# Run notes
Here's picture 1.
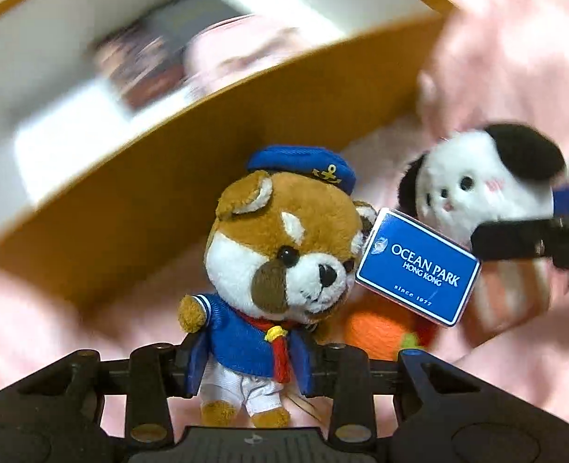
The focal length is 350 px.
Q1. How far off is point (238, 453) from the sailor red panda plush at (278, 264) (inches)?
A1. 3.1 inches

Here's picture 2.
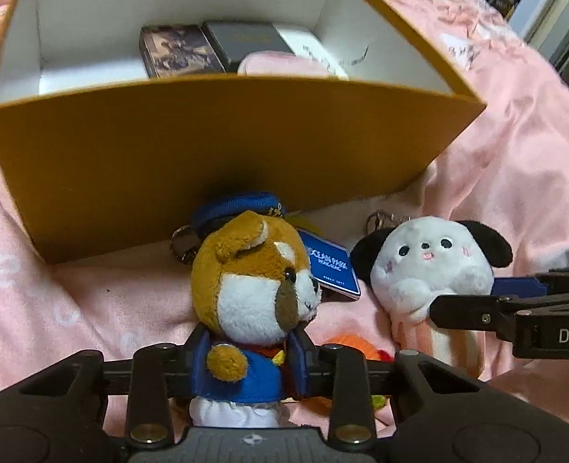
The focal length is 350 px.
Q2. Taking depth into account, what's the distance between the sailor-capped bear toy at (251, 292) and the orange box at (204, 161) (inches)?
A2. 2.4 inches

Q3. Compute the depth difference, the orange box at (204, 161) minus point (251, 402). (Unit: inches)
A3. 1.1 inches

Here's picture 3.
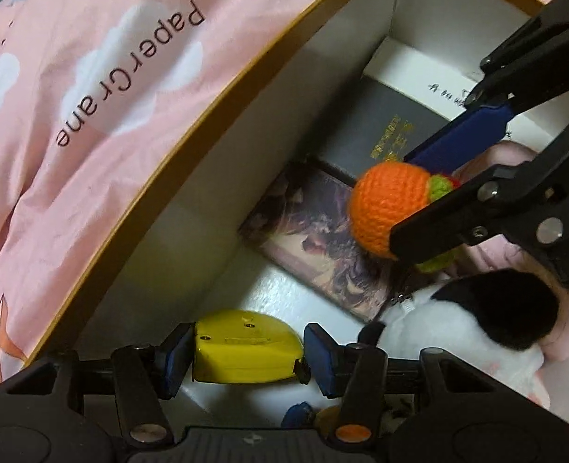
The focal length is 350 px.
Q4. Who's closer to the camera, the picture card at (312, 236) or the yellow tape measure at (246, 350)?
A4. the yellow tape measure

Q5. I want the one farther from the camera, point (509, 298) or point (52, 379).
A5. point (509, 298)

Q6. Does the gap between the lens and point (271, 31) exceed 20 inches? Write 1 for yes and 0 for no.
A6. 0

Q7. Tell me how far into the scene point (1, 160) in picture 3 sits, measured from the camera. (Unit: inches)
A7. 9.0 inches

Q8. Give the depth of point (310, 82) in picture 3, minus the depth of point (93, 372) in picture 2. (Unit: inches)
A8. 3.4 inches

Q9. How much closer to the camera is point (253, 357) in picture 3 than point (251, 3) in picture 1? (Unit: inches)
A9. 4.3 inches

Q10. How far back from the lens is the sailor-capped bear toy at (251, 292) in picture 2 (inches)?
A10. 5.2 inches

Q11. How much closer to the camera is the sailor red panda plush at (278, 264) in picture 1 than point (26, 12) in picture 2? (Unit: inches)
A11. 1.0 inches

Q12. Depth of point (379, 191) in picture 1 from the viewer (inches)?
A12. 9.3 inches

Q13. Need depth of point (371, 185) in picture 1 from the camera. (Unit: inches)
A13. 9.3 inches

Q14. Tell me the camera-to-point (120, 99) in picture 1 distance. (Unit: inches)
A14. 8.8 inches

